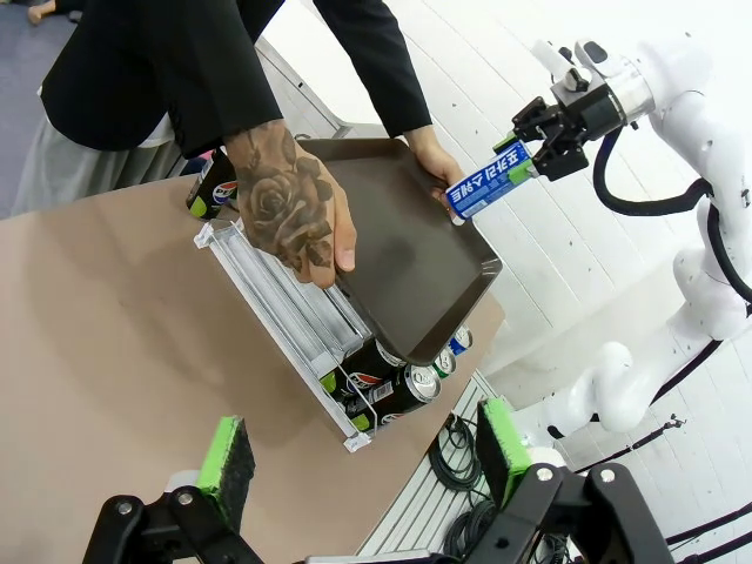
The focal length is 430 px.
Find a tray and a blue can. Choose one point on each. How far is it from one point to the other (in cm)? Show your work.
Tray: pixel (424, 270), depth ≈ 59.6 cm
Blue can: pixel (508, 170), depth ≈ 52.8 cm
Gap in the image plane ≈ 16.7 cm
Depth gap = 59.6 - 52.8 = 6.8 cm
Total distance = √(gap in the image plane² + depth gap²) = √(16.7² + 6.8²) = 18.0 cm
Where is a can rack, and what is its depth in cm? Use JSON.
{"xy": [311, 322], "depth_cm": 64.3}
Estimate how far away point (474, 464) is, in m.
0.930
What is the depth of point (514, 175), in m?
0.527
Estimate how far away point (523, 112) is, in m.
0.537
